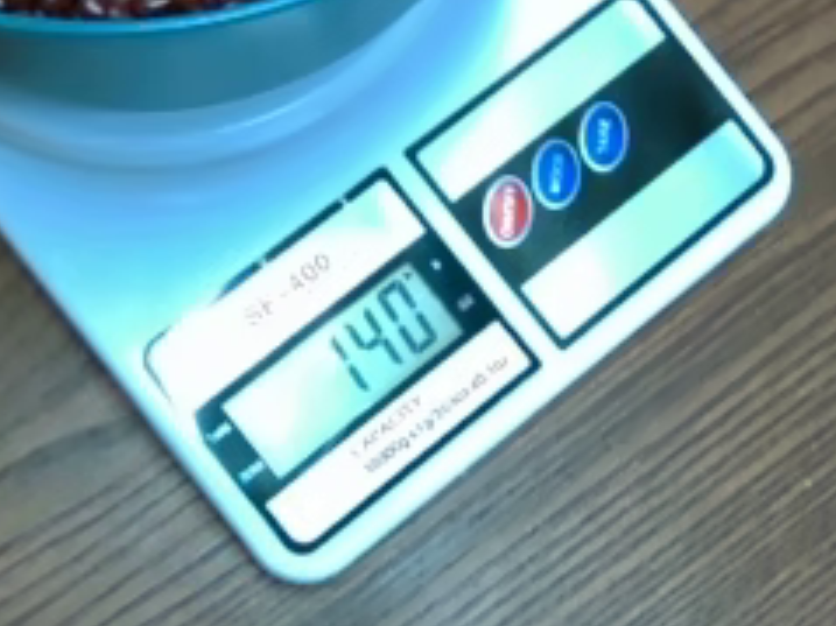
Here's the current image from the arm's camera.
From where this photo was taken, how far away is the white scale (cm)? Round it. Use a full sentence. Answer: The distance from the camera to the white scale is 25 centimetres.
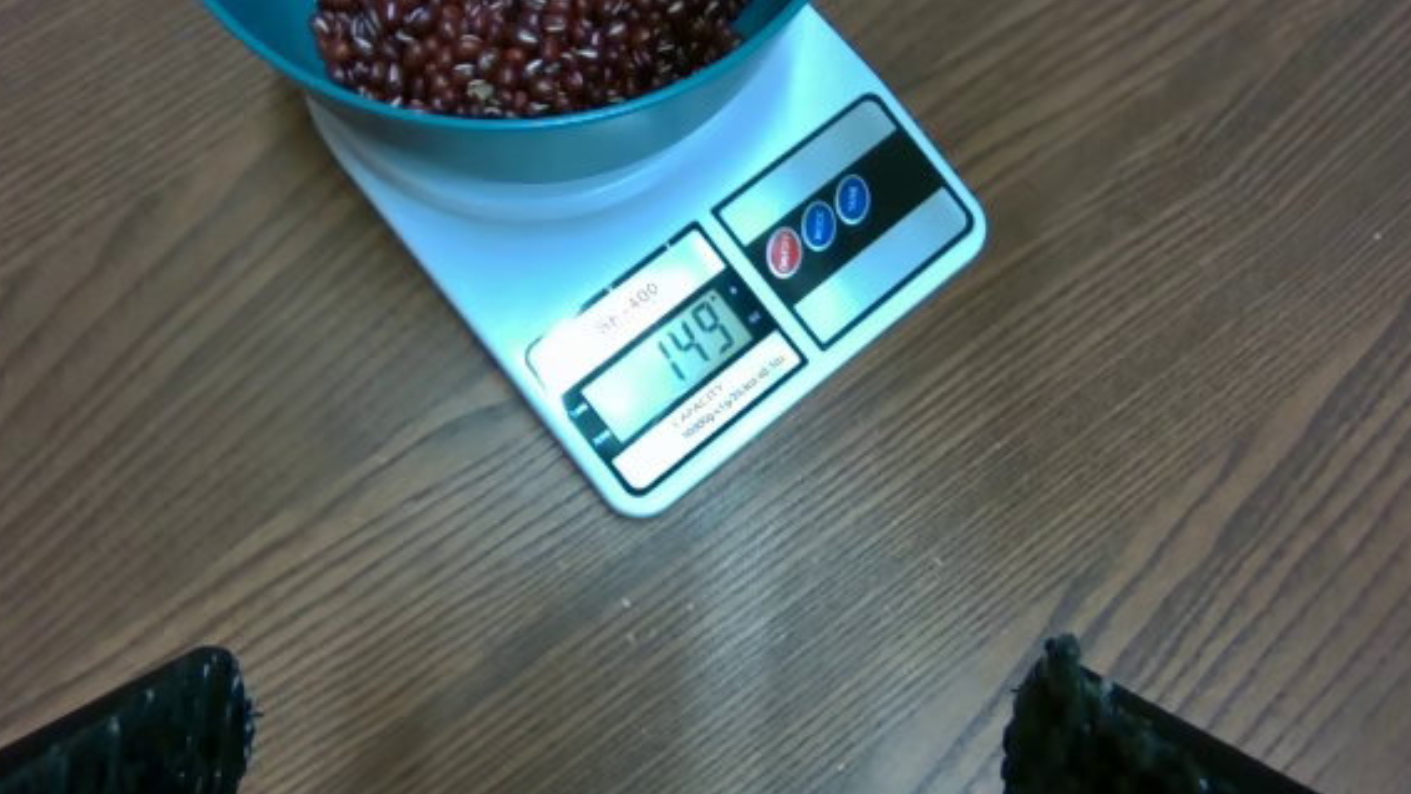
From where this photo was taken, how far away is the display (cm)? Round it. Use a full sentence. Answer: The distance from the camera to the display is 24 centimetres.
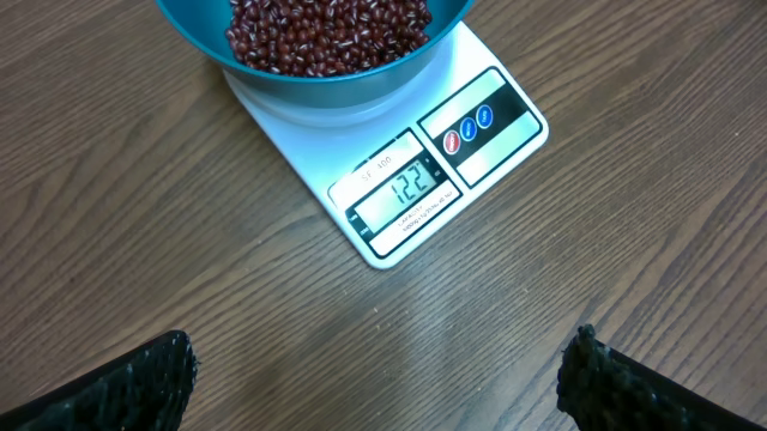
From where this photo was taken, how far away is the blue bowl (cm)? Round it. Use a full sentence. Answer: The distance from the camera to the blue bowl is 18 centimetres.
